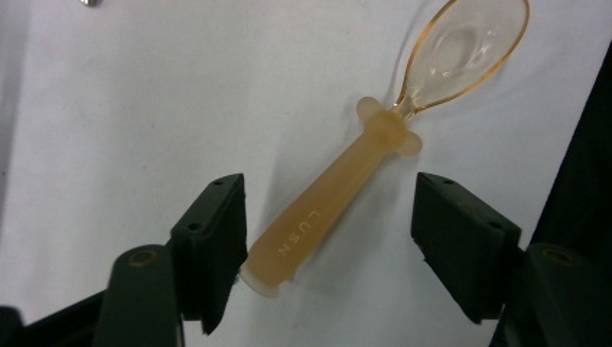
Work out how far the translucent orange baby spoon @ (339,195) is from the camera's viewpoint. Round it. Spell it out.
twelve centimetres
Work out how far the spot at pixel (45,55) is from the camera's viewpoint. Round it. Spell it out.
thirteen centimetres
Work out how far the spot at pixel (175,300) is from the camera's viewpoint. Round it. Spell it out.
five centimetres
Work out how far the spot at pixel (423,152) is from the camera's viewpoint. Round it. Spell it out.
twelve centimetres
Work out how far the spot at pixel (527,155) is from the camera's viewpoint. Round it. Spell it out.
eleven centimetres
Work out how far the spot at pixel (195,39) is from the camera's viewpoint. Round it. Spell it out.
twelve centimetres
